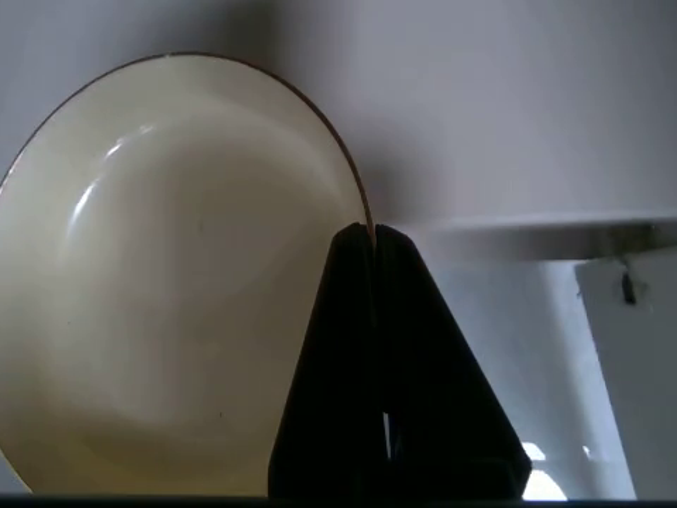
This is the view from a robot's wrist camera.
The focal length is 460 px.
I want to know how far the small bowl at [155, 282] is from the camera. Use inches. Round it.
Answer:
7in
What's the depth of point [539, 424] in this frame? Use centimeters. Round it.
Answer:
59cm
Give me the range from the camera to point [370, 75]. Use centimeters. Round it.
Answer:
23cm
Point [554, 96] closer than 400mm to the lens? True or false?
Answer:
True
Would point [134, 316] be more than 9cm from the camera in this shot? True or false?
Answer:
True
